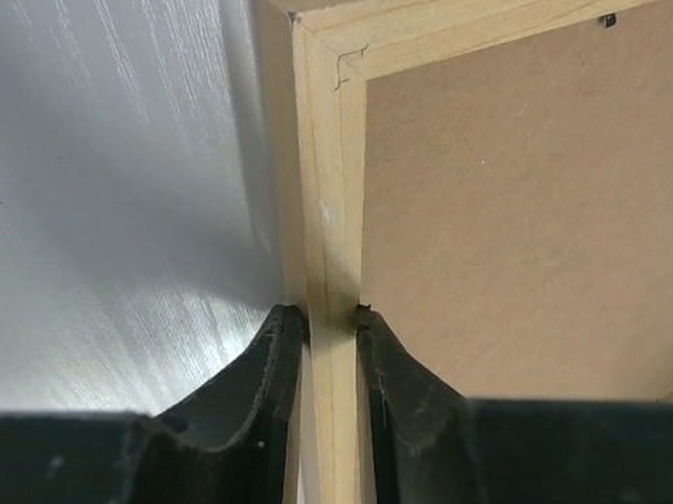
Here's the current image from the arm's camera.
From the camera's viewpoint, the closer of the spot at pixel (400, 373) and the spot at pixel (519, 177) is the spot at pixel (400, 373).
The distance from the camera to the spot at pixel (541, 388) comes out to 283 millimetres.
Relative to the camera, the spot at pixel (196, 414) sits at a depth of 76 millimetres.
The camera depth at the spot at pixel (210, 412) is 77 millimetres.
